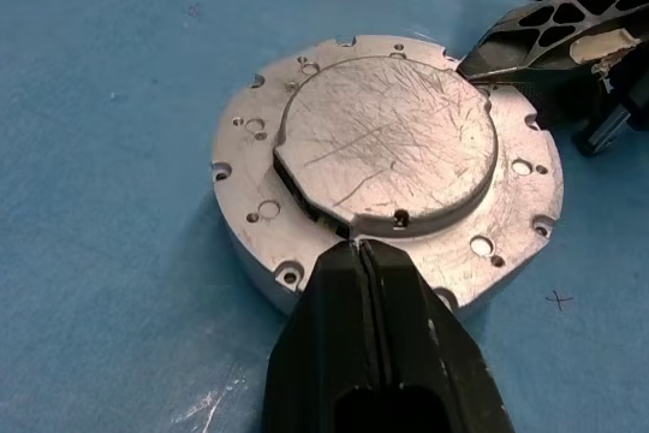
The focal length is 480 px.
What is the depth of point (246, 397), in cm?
11.8
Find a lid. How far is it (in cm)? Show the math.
Pixel: (385, 141)
Opposite edges: (283, 123), (491, 172)
Size in pixels = sqrt((491 - 283)^2 + (172 - 123)^2) = 214 px
Physical size ≈ 5.2 cm
Depth = focal length * physical size / size in pixels = 480 * 5.2 / 214 = 11.7 cm
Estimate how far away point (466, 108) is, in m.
0.124
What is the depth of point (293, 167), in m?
0.108
